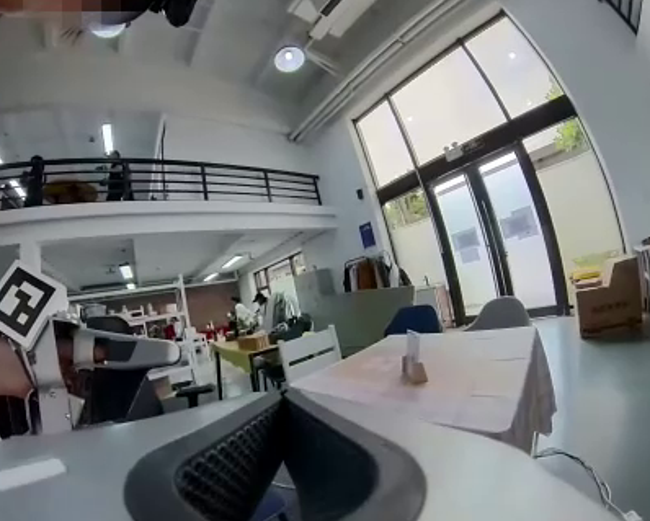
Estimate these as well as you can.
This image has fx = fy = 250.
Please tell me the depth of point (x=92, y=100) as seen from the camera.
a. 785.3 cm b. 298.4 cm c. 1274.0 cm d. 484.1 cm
b
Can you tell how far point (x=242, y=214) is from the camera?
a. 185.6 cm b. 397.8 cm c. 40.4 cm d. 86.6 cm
b
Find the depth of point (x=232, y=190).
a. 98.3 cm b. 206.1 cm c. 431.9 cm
c
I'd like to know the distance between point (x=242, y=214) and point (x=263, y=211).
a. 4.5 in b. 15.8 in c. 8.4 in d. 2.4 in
b
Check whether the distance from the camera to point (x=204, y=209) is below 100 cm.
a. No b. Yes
a
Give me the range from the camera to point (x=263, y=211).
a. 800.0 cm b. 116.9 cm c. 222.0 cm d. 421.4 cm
d
